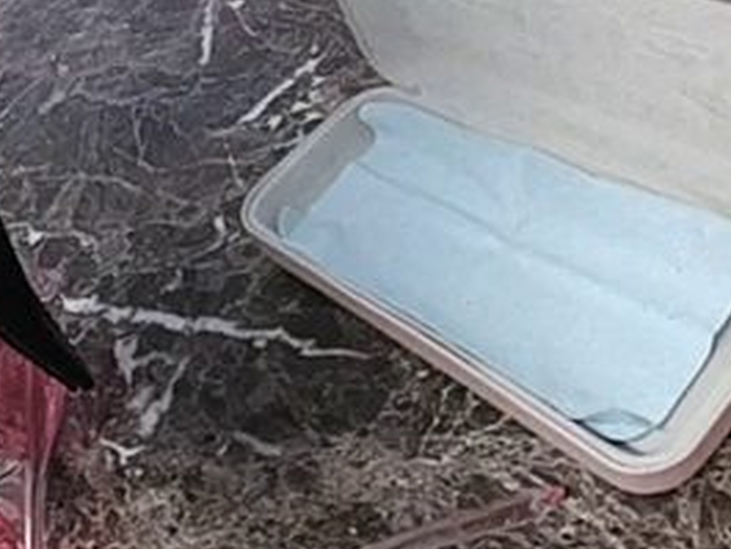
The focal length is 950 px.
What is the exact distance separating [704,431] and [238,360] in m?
0.140

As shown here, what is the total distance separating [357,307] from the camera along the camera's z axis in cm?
26.2

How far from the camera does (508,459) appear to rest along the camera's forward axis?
0.222 m

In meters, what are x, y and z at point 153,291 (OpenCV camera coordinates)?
(-0.071, 0.005, 0.313)

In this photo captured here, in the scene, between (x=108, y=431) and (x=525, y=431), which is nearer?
(x=525, y=431)

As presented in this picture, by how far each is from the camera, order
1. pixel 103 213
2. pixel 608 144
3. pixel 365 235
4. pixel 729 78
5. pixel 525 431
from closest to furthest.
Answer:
pixel 729 78, pixel 525 431, pixel 608 144, pixel 365 235, pixel 103 213

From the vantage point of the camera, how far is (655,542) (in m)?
0.195

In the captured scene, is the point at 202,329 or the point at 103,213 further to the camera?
the point at 103,213

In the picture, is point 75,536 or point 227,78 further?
point 227,78

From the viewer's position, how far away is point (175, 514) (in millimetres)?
251

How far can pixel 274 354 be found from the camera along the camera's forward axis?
273 millimetres

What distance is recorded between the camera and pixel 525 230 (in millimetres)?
256

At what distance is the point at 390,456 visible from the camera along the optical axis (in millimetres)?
235

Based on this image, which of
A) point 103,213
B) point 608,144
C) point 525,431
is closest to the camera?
point 525,431

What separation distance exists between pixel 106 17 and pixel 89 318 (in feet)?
0.699

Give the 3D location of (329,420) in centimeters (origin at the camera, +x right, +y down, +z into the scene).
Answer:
(-1.0, 3.9, 25.0)

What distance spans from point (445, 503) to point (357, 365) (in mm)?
52

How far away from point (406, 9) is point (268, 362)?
0.376 feet

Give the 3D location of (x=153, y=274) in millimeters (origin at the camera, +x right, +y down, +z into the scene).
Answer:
(-73, 0, 319)

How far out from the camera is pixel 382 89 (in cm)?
30.6

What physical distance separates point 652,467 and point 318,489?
8.8cm

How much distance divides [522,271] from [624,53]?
6.3cm

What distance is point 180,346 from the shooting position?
0.291 metres
